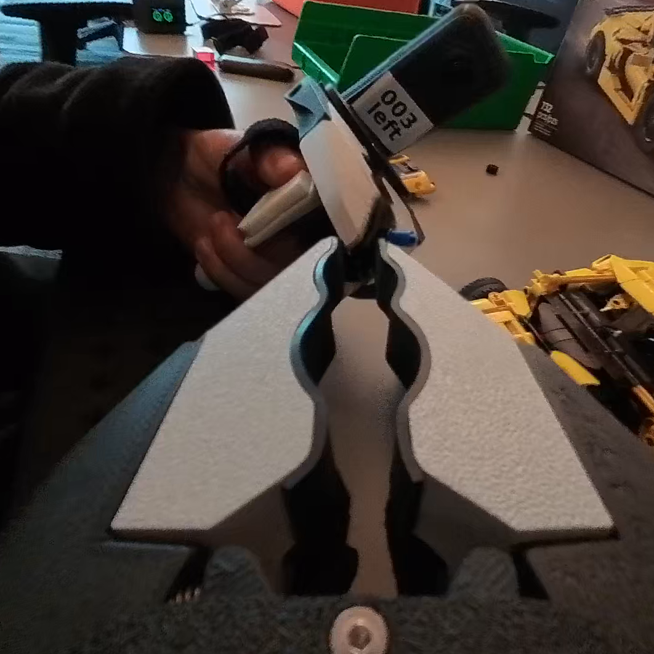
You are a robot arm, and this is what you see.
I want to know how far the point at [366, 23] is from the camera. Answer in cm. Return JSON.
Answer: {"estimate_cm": 69.9}
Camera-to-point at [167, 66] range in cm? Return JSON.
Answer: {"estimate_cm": 27.8}
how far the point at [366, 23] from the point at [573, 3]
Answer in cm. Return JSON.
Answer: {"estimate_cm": 72.4}
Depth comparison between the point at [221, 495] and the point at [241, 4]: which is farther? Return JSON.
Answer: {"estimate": "point at [241, 4]"}
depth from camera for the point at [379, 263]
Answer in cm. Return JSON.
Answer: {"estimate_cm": 12.6}
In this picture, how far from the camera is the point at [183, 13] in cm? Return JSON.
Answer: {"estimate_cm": 81.2}
